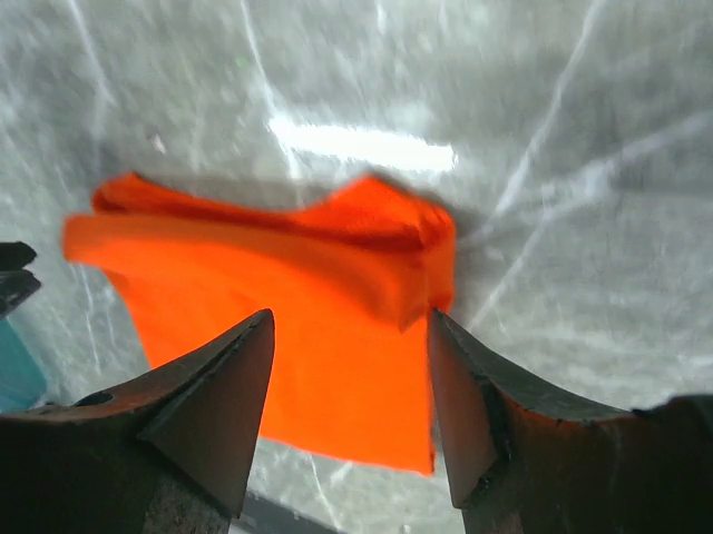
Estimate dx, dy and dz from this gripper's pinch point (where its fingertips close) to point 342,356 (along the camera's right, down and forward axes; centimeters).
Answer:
(-0.8, 3.4, 9.9)

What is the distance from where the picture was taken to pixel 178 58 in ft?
0.721

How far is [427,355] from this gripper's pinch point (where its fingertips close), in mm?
89

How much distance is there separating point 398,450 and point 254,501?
1.078 feet

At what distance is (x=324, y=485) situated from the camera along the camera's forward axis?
42.2 centimetres

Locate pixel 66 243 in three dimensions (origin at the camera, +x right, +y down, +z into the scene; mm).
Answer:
(-181, -13, 263)

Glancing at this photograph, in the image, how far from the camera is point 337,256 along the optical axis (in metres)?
0.201

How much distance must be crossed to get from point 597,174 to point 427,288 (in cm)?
8.3

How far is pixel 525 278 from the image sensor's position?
21.2cm

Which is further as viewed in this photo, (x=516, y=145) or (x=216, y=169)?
(x=216, y=169)

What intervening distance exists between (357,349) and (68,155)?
9.46 inches

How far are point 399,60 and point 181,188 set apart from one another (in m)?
0.163

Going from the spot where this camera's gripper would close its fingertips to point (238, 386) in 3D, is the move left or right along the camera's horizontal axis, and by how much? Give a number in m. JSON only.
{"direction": "left", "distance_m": 0.026}

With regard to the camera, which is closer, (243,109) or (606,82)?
(606,82)

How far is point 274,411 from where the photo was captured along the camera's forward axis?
29.4cm

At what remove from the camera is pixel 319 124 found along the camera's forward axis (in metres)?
0.209

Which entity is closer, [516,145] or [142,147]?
[516,145]

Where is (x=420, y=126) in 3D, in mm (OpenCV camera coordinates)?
(24, -61, 191)

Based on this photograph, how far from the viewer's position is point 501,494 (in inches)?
2.73

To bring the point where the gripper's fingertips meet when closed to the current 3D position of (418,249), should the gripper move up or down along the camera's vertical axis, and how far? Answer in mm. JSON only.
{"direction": "up", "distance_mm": 26}

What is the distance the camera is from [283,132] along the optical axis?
8.66 inches

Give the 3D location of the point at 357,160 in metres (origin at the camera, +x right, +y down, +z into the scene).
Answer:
(-0.004, -0.051, 0.213)

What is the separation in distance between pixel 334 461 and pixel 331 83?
1.045 ft

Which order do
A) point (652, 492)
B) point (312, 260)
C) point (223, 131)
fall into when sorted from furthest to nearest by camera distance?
point (223, 131) > point (312, 260) > point (652, 492)

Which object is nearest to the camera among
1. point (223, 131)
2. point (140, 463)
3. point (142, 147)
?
point (140, 463)

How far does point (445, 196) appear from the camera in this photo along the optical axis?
0.671 feet

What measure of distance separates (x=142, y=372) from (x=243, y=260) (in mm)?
307
